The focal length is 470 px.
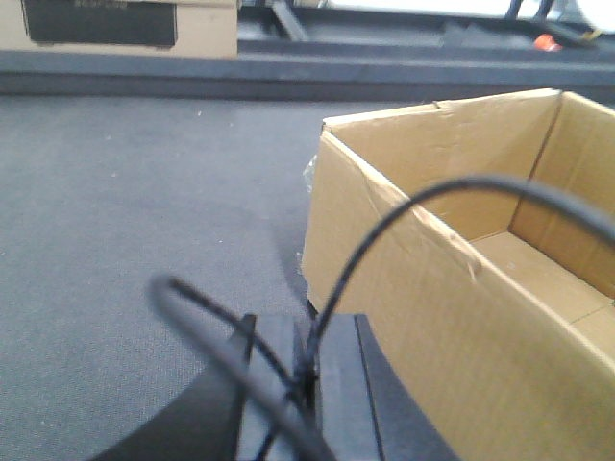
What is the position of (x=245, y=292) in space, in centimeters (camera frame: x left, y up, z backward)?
(5.5, -9.0, -51.0)

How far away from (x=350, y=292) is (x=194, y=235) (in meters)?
0.285

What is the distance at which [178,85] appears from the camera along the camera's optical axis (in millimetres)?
872

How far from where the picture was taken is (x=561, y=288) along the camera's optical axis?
1.855 feet

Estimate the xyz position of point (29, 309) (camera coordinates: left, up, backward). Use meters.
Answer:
(0.263, -0.099, -0.470)

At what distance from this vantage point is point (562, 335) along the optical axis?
0.777ft

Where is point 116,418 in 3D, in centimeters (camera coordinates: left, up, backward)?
(14.1, -16.5, -37.6)

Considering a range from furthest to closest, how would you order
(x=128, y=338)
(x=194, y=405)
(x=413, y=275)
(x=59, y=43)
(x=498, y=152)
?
(x=59, y=43) > (x=498, y=152) > (x=128, y=338) > (x=413, y=275) > (x=194, y=405)

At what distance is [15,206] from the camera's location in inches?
23.53

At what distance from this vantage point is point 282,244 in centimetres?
59.9

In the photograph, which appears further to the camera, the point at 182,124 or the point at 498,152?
the point at 182,124

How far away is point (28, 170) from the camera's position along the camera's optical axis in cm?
67.0

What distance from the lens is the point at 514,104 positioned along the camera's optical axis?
53.3cm

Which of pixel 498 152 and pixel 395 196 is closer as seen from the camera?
pixel 395 196

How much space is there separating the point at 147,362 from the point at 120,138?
18.41 inches

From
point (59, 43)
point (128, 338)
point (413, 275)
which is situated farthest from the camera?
point (59, 43)

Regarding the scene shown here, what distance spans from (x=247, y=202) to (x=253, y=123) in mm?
258

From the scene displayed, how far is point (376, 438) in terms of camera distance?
73mm

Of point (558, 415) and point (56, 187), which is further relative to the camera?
point (56, 187)

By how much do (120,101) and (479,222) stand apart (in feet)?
2.090

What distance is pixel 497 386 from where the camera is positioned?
0.258 metres

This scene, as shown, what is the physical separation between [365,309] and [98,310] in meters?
0.275

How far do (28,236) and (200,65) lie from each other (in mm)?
457
